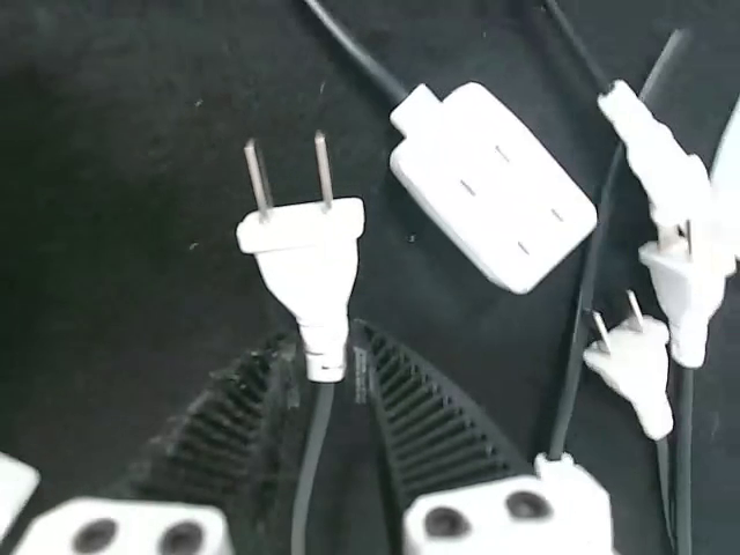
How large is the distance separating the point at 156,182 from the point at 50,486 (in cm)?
9.6

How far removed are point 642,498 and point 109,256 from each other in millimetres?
189

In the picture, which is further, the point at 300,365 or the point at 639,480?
the point at 639,480

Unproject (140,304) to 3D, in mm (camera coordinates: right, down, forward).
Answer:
(-61, 9, 144)

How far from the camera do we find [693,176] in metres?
0.138

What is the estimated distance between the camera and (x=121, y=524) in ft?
0.229

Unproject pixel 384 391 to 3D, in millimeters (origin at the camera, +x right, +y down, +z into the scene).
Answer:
(4, 24, 104)

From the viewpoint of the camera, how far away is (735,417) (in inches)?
7.01

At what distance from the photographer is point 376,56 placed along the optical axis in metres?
0.134

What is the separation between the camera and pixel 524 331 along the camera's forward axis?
0.161 metres

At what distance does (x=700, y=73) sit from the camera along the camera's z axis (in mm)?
145

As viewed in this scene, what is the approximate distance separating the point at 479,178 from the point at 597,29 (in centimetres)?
5.5

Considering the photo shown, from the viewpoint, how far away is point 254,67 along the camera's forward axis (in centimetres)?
13.2

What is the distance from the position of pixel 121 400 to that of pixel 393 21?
0.417 feet

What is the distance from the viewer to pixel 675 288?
150 millimetres

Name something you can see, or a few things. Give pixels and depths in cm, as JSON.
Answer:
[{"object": "two-prong plug", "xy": [303, 249], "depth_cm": 10.3}, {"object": "black table", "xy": [115, 140], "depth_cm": 13.3}]

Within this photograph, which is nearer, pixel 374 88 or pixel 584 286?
pixel 374 88

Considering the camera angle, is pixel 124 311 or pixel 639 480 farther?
pixel 639 480
